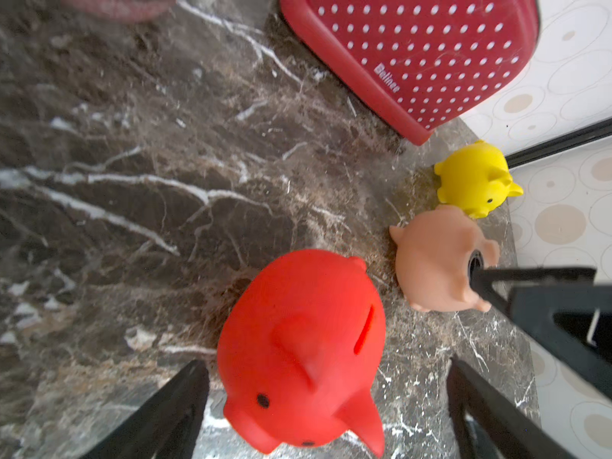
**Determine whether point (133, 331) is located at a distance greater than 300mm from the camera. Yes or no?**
no

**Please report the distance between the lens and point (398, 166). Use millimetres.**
about 391mm

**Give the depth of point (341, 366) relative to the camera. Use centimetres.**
about 13.4cm

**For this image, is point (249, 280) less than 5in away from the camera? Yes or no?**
no

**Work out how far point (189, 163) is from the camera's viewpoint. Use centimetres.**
about 21.3cm

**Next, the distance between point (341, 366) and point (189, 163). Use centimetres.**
about 17.9cm

